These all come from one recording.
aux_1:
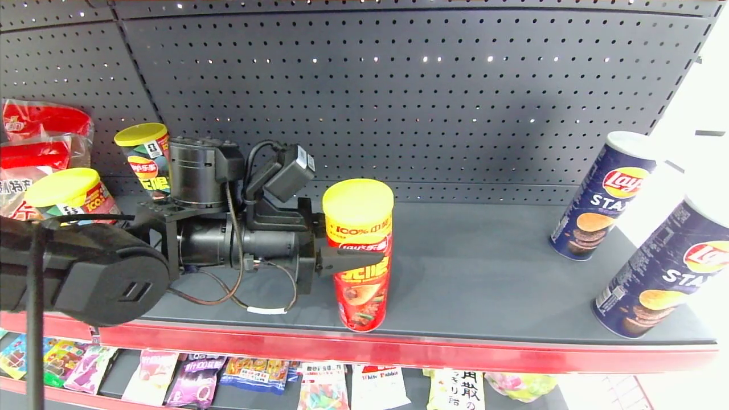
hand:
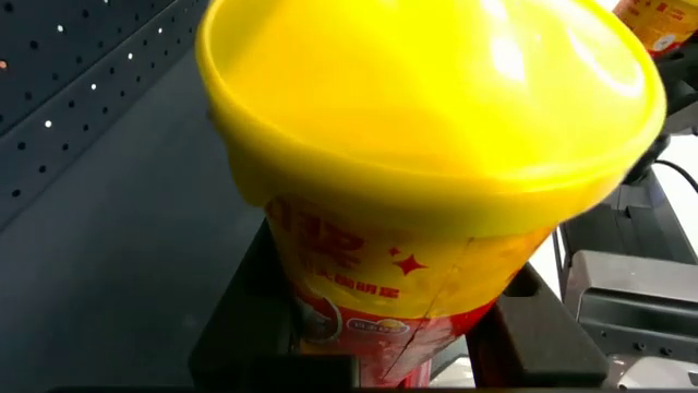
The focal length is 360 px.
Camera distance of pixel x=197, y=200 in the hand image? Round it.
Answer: I'd estimate 0.28 m.
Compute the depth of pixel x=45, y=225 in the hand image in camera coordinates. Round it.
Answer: 0.26 m, roughly.
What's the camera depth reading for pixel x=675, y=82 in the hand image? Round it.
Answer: 0.34 m, roughly.
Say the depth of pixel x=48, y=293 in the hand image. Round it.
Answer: Looks like 0.23 m.
